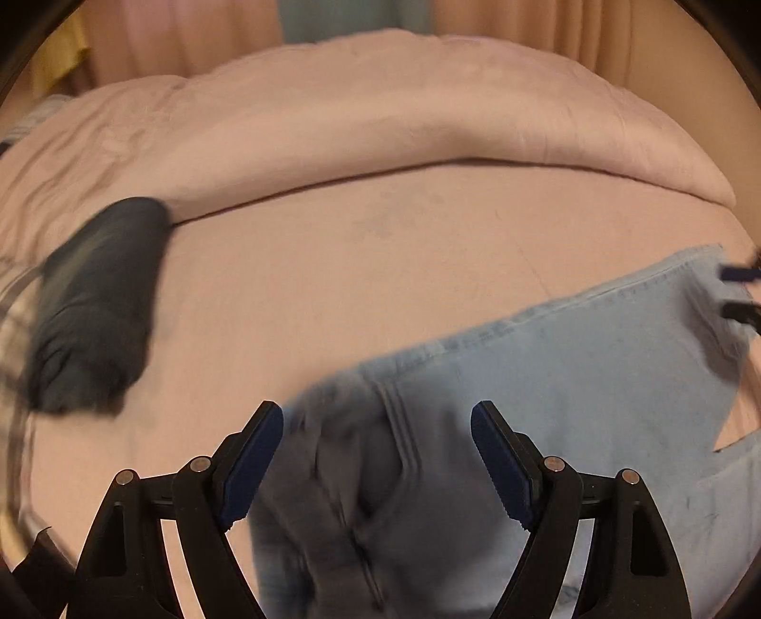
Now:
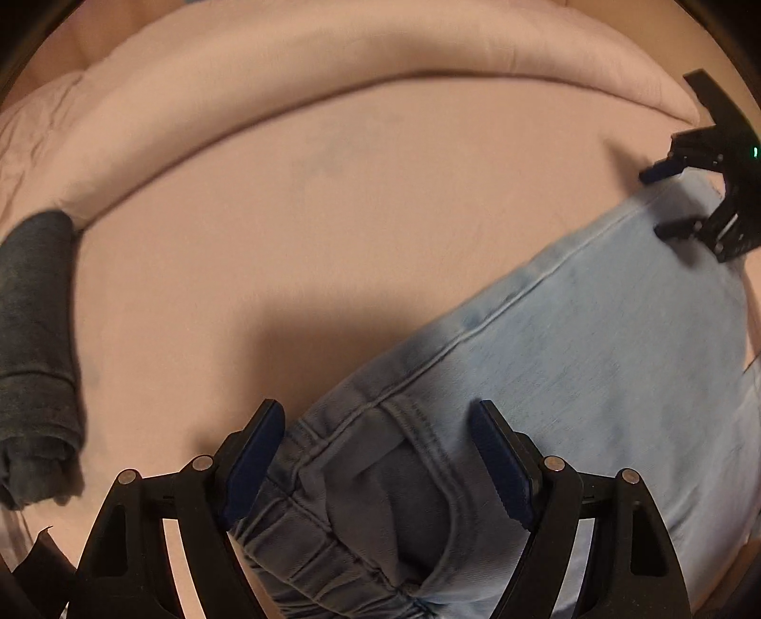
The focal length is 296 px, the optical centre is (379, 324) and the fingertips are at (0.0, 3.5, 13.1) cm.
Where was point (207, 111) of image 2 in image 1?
[296, 163]
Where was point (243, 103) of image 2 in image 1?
[325, 164]
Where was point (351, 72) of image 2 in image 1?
[409, 154]
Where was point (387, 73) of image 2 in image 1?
[439, 158]
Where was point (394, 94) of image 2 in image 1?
[442, 176]
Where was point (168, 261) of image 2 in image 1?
[247, 267]
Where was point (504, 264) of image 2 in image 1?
[493, 314]
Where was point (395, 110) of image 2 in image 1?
[440, 189]
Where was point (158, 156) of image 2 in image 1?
[251, 188]
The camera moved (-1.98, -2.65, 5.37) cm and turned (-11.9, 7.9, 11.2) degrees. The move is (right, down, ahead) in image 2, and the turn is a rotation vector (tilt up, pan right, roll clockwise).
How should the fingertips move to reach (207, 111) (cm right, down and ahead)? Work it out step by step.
In image 1: (296, 163)
Lens distortion: too large to triangulate
Depth ≈ 14.4 cm
Right of the camera ≈ -12.5 cm
Down from the camera ≈ -15.4 cm
From the fingertips = (right, down, depth) − fingertips = (-12.5, -15.4, 14.4) − (0.0, 3.5, 13.1) = (-12.5, -18.9, 1.3) cm
Between the fingers? no
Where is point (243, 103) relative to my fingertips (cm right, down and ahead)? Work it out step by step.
In image 1: (325, 164)
Lens distortion: too large to triangulate
Depth ≈ 15.2 cm
Right of the camera ≈ -9.8 cm
Down from the camera ≈ -16.1 cm
From the fingertips = (right, down, depth) − fingertips = (-9.8, -16.1, 15.2) − (0.0, 3.5, 13.1) = (-9.8, -19.6, 2.1) cm
Between the fingers? no
